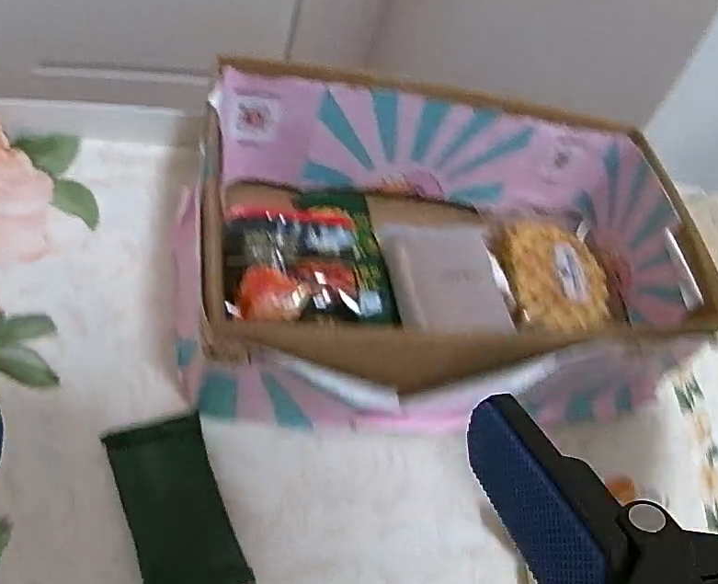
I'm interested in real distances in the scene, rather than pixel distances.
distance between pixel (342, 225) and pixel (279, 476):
15.1 cm.
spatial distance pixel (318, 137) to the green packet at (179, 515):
23.2 cm.
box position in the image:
(457, 376)
